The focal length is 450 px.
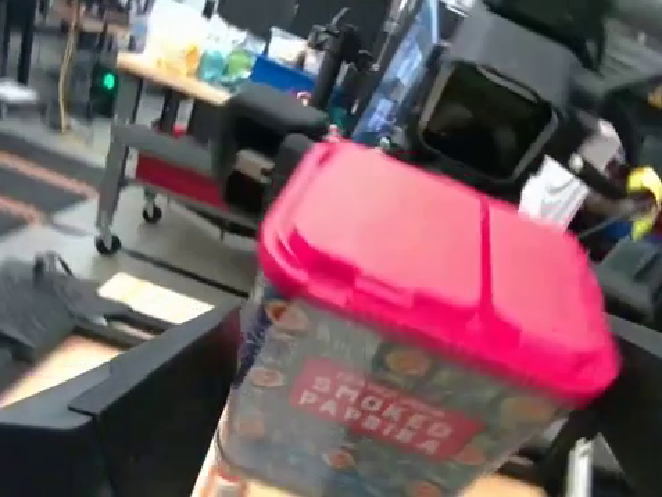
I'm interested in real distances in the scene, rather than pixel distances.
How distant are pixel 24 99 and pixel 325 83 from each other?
3733 mm

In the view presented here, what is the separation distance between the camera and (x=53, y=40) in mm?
4474

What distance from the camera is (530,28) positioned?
194mm

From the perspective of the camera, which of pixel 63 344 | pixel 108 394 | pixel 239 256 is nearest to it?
pixel 108 394

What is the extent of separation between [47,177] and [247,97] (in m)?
3.361

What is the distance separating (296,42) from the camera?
2.342 metres

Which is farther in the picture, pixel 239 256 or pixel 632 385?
pixel 239 256

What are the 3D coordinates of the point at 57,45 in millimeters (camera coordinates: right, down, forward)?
(-2643, -1969, 4489)

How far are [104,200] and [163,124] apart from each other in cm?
51.2

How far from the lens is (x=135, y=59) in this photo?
2028 millimetres

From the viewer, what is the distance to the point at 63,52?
4.515 m

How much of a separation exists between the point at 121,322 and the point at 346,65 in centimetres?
87.9

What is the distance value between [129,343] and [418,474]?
61.2 cm

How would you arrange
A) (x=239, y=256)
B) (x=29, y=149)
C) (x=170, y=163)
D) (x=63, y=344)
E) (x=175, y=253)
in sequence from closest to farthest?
(x=63, y=344) < (x=170, y=163) < (x=175, y=253) < (x=239, y=256) < (x=29, y=149)

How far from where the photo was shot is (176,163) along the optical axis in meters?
2.232

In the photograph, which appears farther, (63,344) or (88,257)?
(88,257)

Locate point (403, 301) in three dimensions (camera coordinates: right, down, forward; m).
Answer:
(0.012, 0.009, 0.072)

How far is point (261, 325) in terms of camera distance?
0.266 feet

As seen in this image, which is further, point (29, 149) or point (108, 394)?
point (29, 149)

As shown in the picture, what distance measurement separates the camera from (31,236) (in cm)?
234.5

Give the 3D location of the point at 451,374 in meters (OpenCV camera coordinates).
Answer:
(0.021, 0.022, 0.077)

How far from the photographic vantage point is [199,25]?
2.053 metres

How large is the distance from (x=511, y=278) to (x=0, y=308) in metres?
1.200
